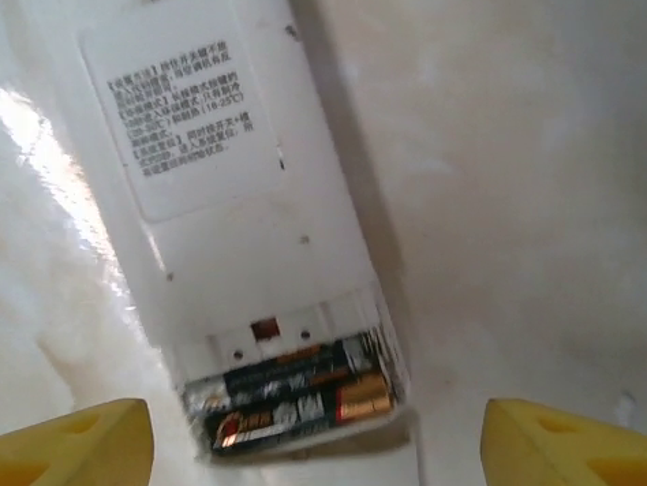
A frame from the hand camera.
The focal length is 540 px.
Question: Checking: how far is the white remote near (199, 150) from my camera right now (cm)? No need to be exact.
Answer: around 11 centimeters

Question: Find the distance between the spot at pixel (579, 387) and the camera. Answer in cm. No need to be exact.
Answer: around 13 centimeters

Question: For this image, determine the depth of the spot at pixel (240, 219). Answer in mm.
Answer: around 110 millimeters

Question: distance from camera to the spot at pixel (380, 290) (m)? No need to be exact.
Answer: around 0.12 meters

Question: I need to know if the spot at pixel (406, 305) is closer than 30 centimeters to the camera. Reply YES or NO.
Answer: YES

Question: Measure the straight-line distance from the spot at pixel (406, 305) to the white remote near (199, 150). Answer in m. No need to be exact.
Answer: around 0.06 meters

